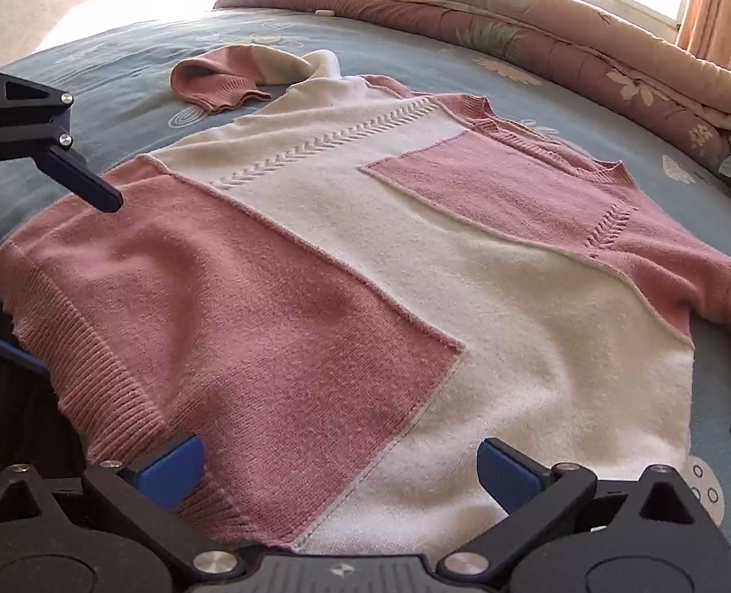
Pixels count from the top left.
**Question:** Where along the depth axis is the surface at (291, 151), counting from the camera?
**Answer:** Approximately 13.0in.

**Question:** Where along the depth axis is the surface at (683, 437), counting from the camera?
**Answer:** Approximately 6.7in.

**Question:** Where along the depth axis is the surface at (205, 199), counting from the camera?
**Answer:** Approximately 10.4in.

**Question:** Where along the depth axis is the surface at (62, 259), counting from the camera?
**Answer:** Approximately 8.3in.

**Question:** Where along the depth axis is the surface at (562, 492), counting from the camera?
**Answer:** Approximately 3.0in.

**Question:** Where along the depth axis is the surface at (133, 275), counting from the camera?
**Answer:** Approximately 8.3in.

